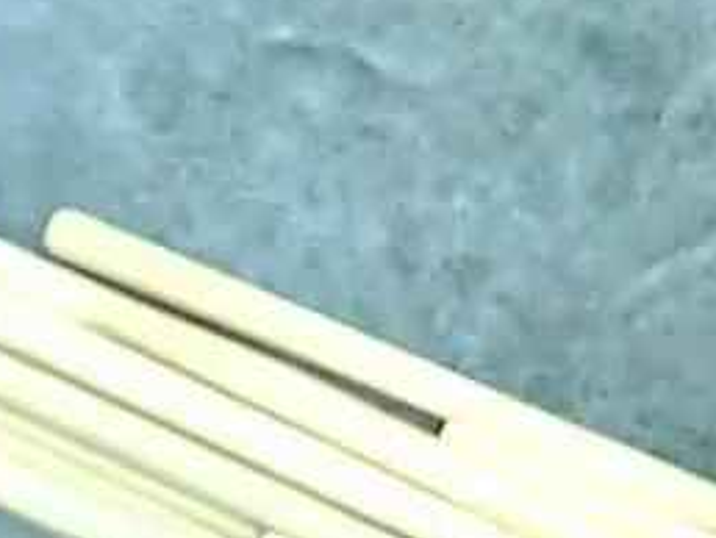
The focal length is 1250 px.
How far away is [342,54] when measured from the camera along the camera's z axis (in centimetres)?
14.0

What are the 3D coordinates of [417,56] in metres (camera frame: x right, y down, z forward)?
(0.007, -0.023, 0.138)

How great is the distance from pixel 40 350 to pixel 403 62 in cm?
5.5

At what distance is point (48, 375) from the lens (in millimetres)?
158

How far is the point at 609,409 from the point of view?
14.9 centimetres

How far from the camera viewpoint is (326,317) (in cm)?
15.1

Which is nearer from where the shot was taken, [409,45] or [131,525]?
[409,45]

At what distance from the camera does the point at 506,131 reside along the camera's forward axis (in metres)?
0.140

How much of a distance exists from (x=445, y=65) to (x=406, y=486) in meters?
0.052

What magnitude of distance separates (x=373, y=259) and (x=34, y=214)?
0.039 m

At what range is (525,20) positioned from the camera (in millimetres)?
135

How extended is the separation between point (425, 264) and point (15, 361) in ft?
0.166

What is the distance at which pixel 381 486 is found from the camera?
0.155m

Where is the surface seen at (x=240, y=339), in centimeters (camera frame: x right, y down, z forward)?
(-1.4, 0.9, 15.4)

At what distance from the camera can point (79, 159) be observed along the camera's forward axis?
150 millimetres

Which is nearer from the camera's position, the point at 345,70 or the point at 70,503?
the point at 345,70

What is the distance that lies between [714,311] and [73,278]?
74 mm

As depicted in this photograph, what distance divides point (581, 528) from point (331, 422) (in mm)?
34

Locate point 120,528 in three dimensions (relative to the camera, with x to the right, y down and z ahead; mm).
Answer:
(-29, 32, 160)

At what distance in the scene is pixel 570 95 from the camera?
5.38 inches
